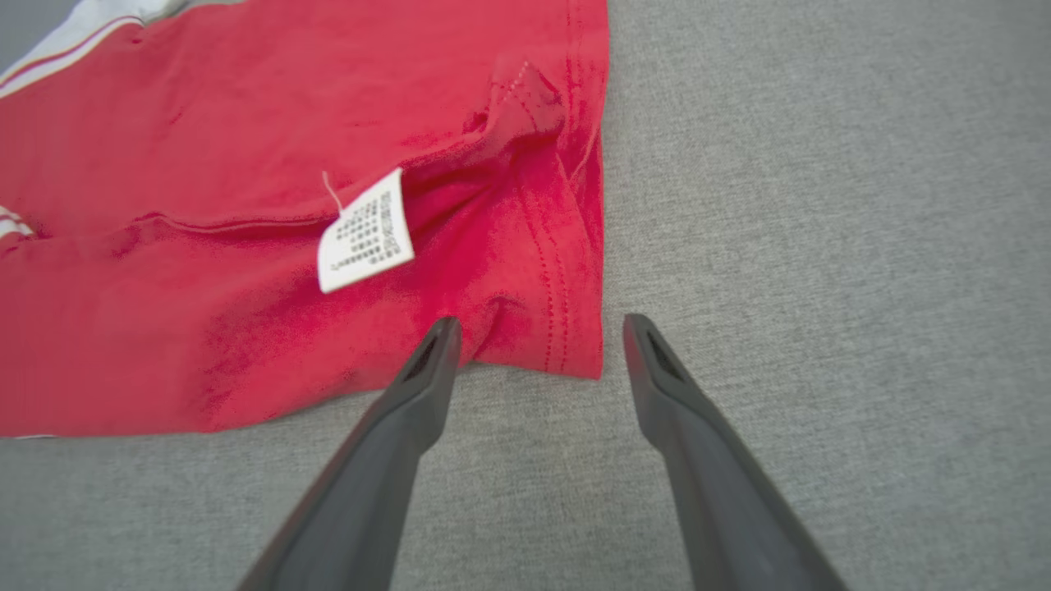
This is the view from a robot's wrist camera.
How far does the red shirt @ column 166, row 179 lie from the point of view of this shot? Roughly 17.9 cm.
